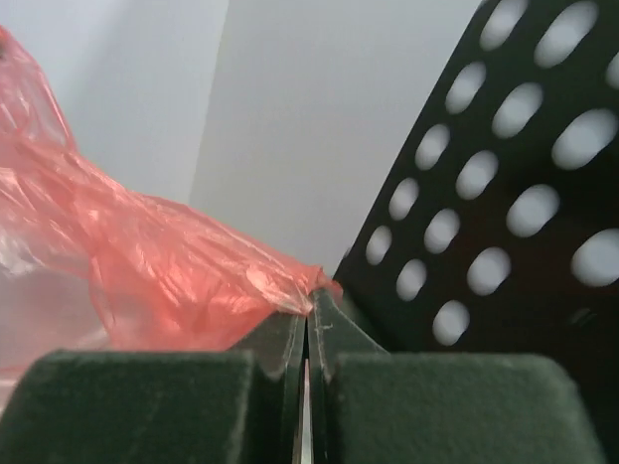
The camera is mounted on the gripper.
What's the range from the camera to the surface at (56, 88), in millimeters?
Roughly 518 mm
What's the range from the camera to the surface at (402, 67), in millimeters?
Roughly 472 mm
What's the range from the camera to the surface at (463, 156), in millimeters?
Roughly 250 mm
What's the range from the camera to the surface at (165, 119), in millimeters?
Roughly 659 mm
